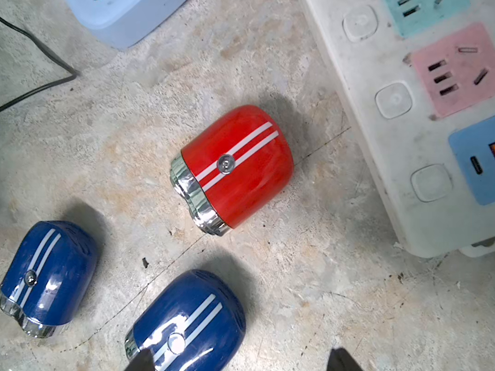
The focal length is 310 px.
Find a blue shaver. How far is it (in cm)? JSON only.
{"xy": [52, 267], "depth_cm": 20.7}
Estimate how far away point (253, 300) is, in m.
0.199
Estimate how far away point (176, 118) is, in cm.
21.8
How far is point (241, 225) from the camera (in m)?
0.205
